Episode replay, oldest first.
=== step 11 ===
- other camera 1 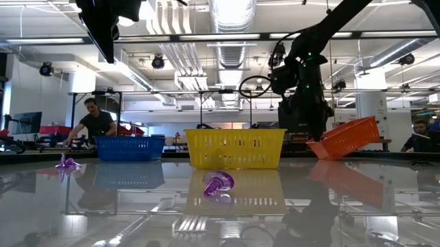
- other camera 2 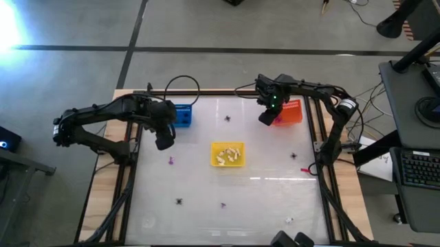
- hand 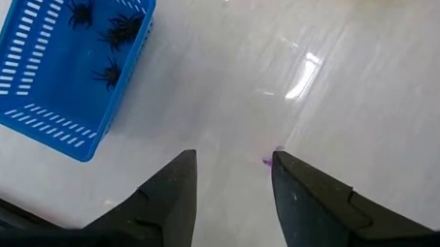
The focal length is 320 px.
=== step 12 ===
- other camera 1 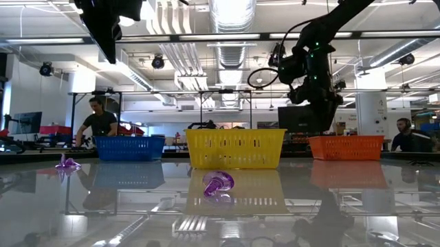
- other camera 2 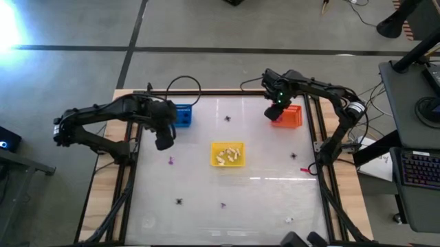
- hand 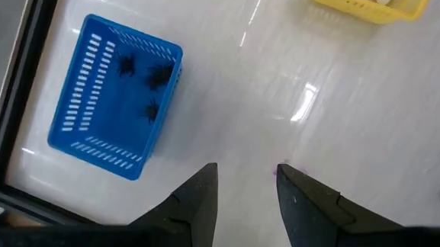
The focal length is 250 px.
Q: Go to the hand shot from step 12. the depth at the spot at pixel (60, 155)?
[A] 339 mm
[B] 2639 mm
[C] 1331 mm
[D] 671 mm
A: A
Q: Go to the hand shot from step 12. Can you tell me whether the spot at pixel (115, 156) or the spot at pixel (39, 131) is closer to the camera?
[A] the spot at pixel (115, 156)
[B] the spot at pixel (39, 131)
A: A
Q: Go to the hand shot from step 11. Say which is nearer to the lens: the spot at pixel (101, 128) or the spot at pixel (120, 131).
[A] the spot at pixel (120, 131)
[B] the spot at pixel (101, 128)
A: B
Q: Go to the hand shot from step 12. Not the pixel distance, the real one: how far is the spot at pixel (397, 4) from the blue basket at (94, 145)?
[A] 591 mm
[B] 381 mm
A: B
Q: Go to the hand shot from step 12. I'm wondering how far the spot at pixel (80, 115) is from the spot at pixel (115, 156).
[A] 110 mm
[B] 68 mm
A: B
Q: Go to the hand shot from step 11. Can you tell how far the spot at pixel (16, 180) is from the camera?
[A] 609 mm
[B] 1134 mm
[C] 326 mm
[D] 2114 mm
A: C
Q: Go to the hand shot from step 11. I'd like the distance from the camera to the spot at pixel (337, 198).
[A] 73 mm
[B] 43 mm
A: A
